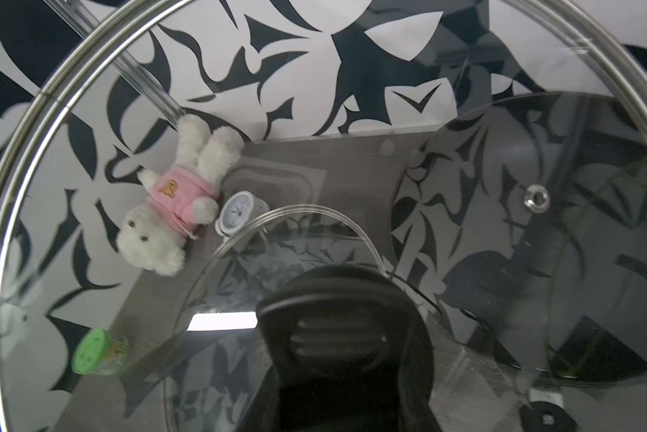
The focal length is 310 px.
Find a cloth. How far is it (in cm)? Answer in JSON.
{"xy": [178, 187], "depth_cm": 60.9}
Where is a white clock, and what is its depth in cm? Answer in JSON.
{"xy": [242, 206], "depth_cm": 56.7}
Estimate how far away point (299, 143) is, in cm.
66.5
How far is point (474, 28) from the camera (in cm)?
41.5
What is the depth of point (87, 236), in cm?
63.2
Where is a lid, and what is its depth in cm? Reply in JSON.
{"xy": [90, 351], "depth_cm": 52.1}
